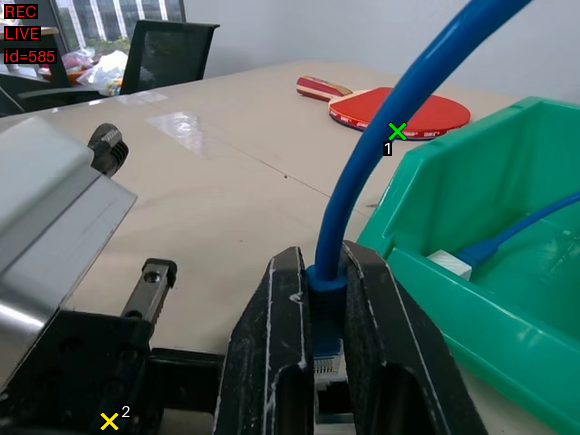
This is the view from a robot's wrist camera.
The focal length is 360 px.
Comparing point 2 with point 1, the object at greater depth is point 2.
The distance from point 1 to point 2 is ten centimetres.
